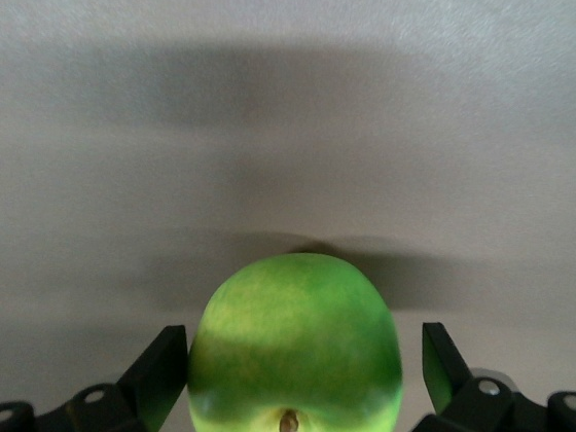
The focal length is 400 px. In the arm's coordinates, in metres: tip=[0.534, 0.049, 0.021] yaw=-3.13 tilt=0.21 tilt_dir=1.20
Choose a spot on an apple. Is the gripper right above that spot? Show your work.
Apple: pixel (295, 355)
Going straight down, the gripper lands at: (305, 331)
Error right in the image ~ 0.002 m
Error up in the image ~ 0.020 m (as if seen from straight overhead; perspective puts the point's pixel below the landing spot)
Image right, in the arm's axes = (cos(yaw), sin(yaw)) = (cos(-3.13), sin(-3.13)) = (-1.000, -0.012)
Image up, in the arm's axes = (-sin(yaw), cos(yaw)) = (0.012, -1.000)
Move = error right * image right + error up * image up = 0.002 * (-1.000, -0.012) + 0.020 * (0.012, -1.000) = (-0.002, -0.020) m
New position = tip + move = (0.534, 0.049) + (-0.002, -0.020) = (0.532, 0.029) m
Distance to move = sqrt((-0.002)**2 + (-0.020)**2) = 0.02010 m
Lined up (within 0.02 m)? 0.02010 >= 0.02, so no
